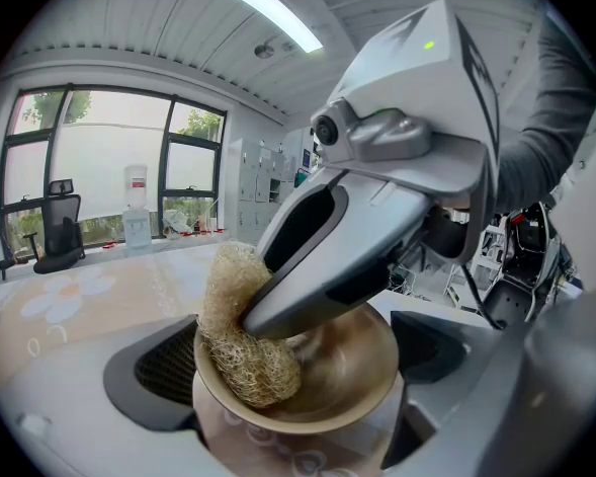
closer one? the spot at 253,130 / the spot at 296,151 The closer one is the spot at 253,130.
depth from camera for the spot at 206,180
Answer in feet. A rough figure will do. It's about 7 ft away.
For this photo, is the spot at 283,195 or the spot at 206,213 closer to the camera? Going with the spot at 206,213.
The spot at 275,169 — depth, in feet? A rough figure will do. Approximately 8 ft.
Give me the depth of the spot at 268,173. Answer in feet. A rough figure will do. Maybe 8 ft.
